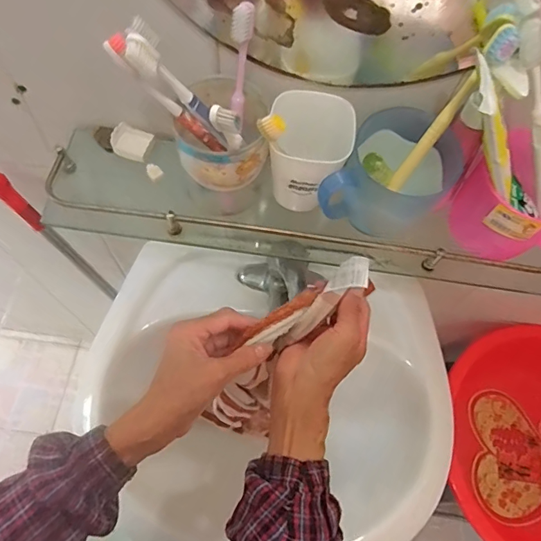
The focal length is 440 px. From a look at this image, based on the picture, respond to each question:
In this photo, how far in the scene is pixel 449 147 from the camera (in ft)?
1.227

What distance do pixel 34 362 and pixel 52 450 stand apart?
103.5 cm

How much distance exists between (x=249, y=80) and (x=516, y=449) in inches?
31.71

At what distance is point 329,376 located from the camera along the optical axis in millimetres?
368

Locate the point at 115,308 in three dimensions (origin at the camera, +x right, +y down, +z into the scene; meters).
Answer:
(-0.219, 0.053, 0.630)

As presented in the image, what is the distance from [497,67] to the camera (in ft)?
1.055

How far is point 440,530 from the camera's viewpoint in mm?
1109

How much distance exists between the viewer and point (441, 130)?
14.16 inches

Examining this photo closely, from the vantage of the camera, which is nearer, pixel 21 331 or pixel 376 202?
pixel 376 202

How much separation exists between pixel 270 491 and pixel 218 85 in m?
0.331

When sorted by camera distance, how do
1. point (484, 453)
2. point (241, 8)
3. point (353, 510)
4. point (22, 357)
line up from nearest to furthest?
point (241, 8) < point (353, 510) < point (484, 453) < point (22, 357)

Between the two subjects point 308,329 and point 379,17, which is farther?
point 308,329

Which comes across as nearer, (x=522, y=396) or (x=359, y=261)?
(x=359, y=261)

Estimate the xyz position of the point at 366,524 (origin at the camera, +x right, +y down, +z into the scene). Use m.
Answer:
(0.119, 0.316, 0.552)

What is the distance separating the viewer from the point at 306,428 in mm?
359

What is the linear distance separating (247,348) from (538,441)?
72.3 centimetres

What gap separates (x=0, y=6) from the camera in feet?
1.303

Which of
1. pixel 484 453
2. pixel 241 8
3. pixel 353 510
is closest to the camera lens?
pixel 241 8

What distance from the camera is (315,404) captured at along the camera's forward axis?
0.363 metres

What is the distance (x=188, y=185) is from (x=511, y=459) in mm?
769

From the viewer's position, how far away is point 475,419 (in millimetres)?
839

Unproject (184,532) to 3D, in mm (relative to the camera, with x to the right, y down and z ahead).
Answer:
(-113, 346, 587)

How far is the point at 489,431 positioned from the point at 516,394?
0.086 meters
